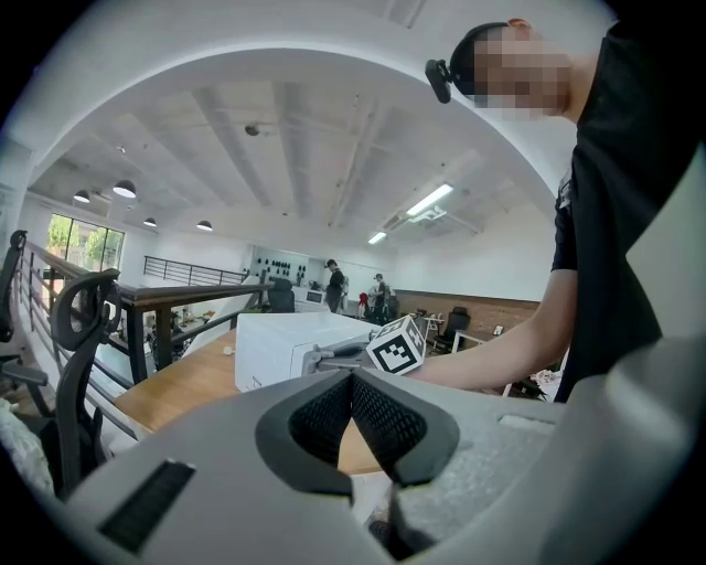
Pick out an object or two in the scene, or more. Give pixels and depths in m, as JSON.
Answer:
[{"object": "microwave", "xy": [275, 343], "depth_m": 0.343}]

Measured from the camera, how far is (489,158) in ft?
5.531

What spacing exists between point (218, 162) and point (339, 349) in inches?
209.42

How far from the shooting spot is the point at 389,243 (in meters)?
5.976

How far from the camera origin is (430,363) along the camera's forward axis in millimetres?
251

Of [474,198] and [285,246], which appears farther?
[285,246]

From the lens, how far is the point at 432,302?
4339mm

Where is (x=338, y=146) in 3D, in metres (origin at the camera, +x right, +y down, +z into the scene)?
(-0.254, -2.486, 2.500)

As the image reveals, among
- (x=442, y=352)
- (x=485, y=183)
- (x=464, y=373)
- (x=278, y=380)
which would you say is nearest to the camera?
(x=464, y=373)

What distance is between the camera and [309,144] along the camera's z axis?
2502 mm

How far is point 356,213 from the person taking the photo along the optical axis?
4.984 m

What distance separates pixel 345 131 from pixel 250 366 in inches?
118.79

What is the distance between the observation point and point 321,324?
56.5 centimetres

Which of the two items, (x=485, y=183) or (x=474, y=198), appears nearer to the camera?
(x=485, y=183)

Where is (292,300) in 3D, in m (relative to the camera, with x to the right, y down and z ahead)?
(-0.839, 0.232, 2.284)

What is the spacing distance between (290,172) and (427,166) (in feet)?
9.511

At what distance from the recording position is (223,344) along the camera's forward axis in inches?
28.69

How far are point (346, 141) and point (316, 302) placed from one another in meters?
2.922
